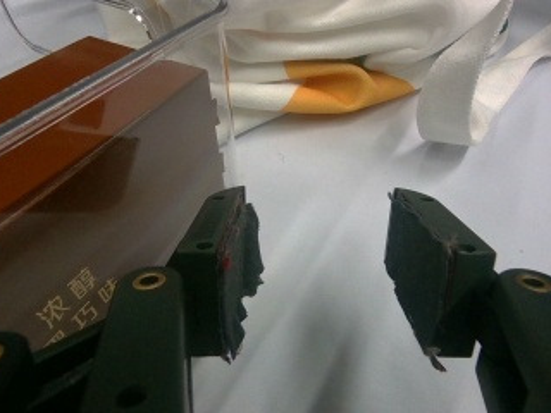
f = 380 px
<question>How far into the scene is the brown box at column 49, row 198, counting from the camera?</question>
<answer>It's 8.1 centimetres away.</answer>
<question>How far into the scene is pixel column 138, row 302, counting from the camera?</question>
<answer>It's 6.1 centimetres away.</answer>
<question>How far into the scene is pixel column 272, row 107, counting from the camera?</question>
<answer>It's 17.7 centimetres away.</answer>
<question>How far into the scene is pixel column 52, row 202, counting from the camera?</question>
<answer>It's 8.2 centimetres away.</answer>
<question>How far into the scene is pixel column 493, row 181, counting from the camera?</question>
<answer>It's 16.8 centimetres away.</answer>
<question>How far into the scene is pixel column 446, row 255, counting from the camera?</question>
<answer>It's 7.1 centimetres away.</answer>
